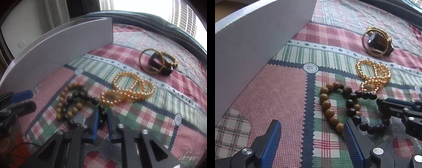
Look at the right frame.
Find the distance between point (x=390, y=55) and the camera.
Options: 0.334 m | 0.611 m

0.334 m

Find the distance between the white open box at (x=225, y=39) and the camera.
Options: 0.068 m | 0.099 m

0.099 m

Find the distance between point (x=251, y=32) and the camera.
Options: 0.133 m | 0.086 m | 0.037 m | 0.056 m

0.133 m

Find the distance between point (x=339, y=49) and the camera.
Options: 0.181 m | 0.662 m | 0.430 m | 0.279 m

0.279 m

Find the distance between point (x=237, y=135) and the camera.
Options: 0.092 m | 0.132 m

0.132 m

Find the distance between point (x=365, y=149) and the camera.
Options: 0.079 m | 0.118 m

0.079 m

